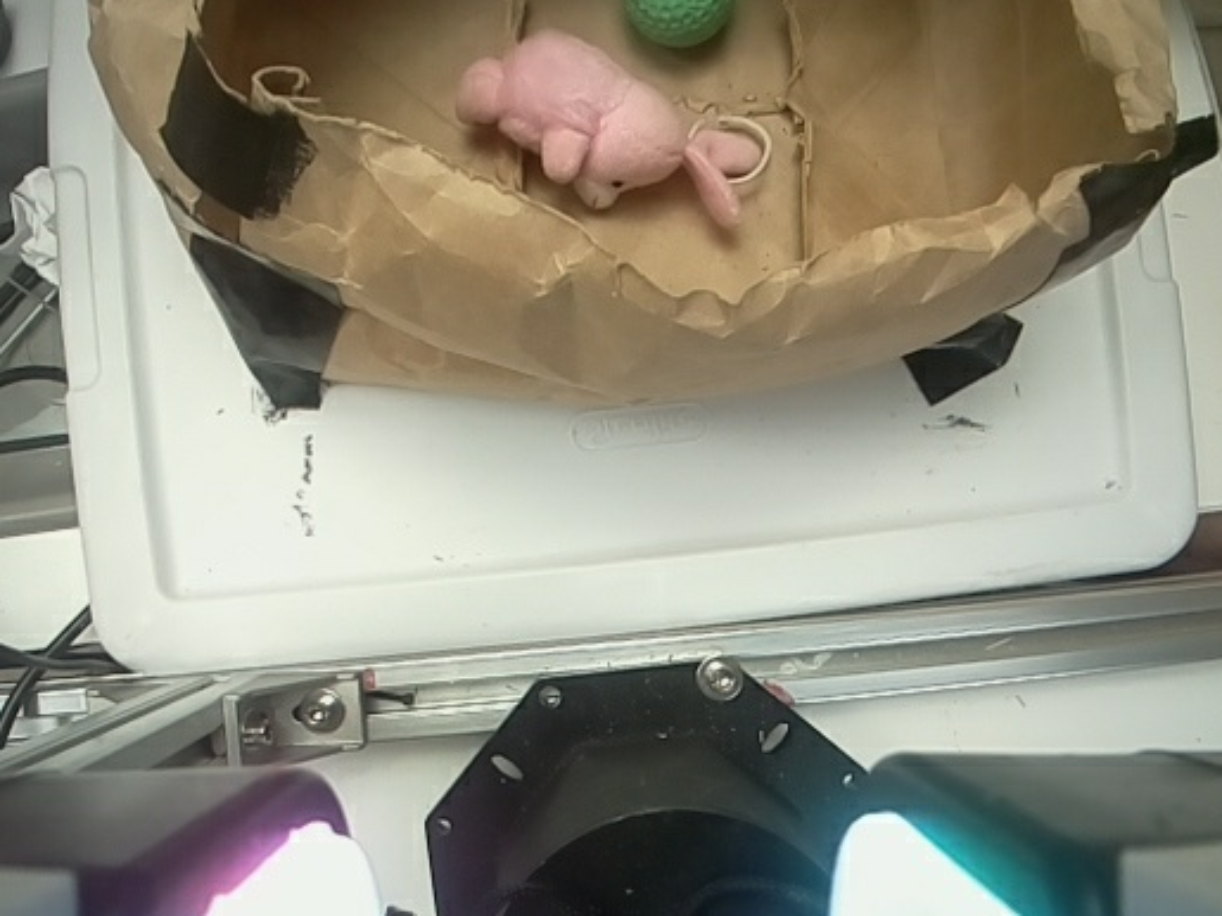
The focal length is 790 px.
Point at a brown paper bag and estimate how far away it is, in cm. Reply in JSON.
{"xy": [969, 122], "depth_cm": 26.7}
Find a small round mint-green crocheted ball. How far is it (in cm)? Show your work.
Position in the image: (679, 5)
Endpoints: (627, 8), (732, 8)
Span in the image = 732 - 627 = 105 px
Real span ~ 3.7 cm
Distance = focal length * real span / span in the image = 790 * 3.7 / 105 = 27.8 cm
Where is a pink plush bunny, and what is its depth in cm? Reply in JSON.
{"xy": [606, 134], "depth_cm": 25.6}
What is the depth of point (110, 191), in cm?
30.5
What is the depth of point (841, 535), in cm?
29.0
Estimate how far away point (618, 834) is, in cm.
21.2
